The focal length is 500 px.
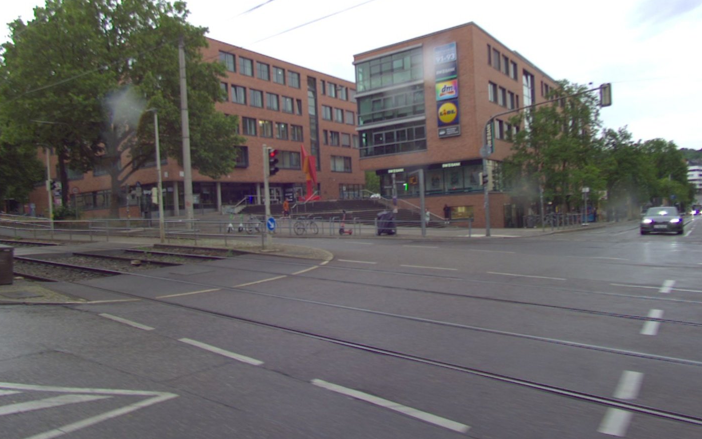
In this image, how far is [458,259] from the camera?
43.0 feet

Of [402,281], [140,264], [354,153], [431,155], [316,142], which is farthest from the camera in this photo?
[354,153]

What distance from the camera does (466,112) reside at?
43606 millimetres

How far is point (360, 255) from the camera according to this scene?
14282mm

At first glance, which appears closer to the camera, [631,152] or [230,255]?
[230,255]

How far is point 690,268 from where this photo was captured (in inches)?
443

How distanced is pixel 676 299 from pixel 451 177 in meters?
40.5

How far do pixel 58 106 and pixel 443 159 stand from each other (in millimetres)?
30475

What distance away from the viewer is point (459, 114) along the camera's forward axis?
4385 cm

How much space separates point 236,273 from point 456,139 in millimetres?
35928

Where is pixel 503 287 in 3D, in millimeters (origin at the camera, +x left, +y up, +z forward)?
(-2545, -1110, 8594)

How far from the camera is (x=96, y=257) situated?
661 inches

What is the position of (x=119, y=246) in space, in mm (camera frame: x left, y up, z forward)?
(9107, -1046, 18980)

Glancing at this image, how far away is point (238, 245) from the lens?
642 inches

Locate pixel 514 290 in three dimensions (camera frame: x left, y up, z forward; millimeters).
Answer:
(-2634, -1122, 8298)

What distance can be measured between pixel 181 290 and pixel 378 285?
3.62 metres

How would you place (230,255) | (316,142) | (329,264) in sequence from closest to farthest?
(329,264), (230,255), (316,142)

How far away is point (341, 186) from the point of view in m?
69.8

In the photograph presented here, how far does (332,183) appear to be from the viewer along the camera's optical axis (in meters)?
67.6

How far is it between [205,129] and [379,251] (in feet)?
70.9

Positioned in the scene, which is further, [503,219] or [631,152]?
[631,152]

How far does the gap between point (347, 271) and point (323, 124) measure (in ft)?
187

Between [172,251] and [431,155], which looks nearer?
[172,251]
